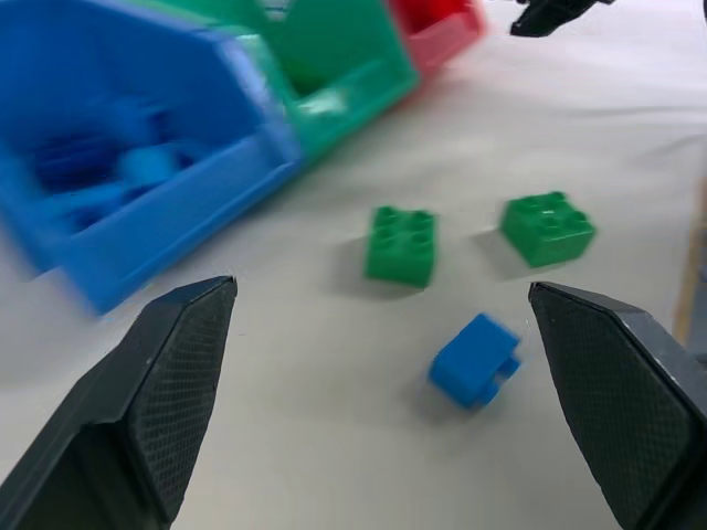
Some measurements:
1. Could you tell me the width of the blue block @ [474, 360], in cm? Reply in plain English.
The estimated width of the blue block @ [474, 360] is 3.5 cm.
